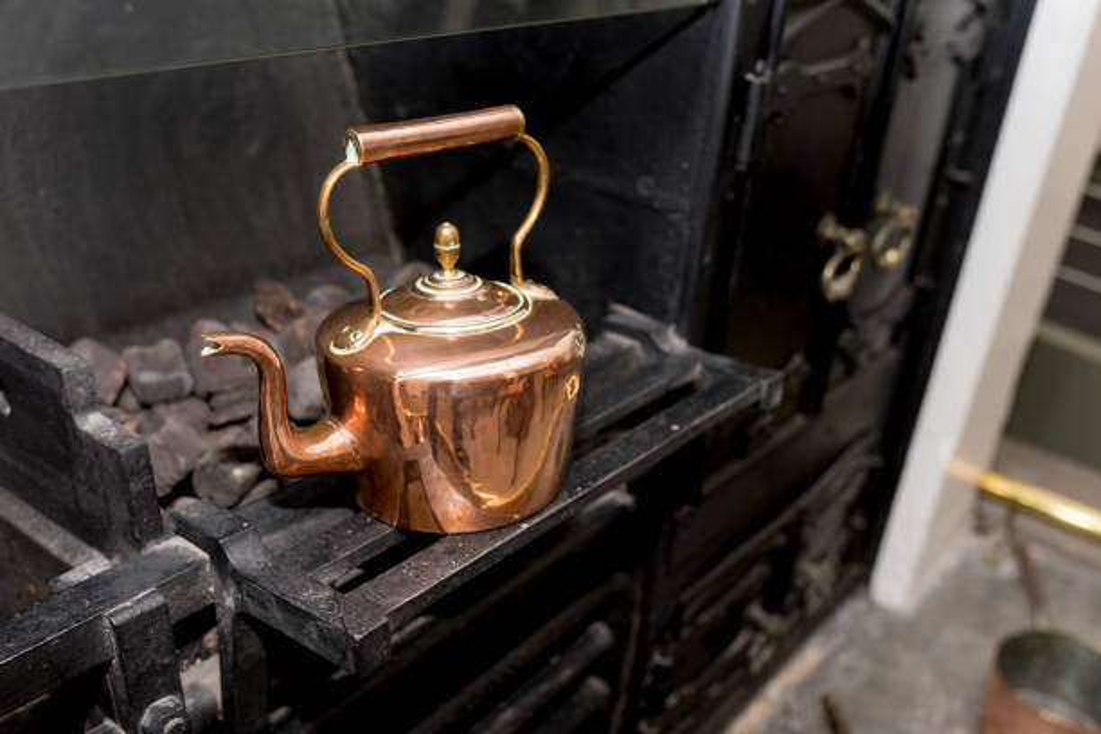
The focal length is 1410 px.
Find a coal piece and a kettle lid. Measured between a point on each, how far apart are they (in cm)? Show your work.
Coal piece: at (173, 454), depth ≈ 116.6 cm
Kettle lid: at (452, 297), depth ≈ 98.5 cm
Gap in the image plane ≈ 27.1 cm
Depth gap = 116.6 - 98.5 = 18.1 cm
Straight-line distance = √(gap in the image plane² + depth gap²) = √(27.1² + 18.1²) = 32.6 cm
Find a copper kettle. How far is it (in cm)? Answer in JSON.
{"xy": [434, 369], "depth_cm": 94.0}
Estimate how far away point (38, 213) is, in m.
1.23
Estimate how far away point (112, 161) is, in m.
1.28
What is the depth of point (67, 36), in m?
0.89
